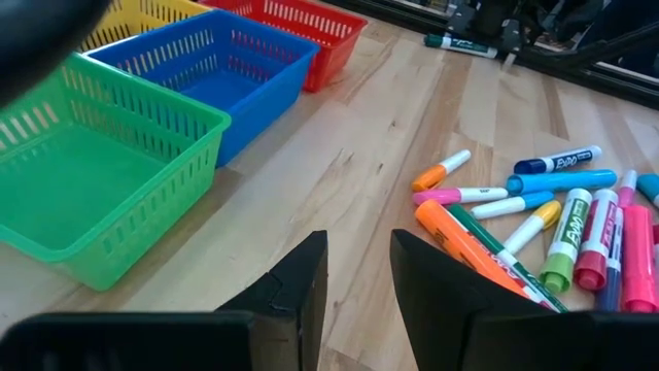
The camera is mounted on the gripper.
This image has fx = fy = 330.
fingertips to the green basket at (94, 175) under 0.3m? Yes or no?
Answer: yes
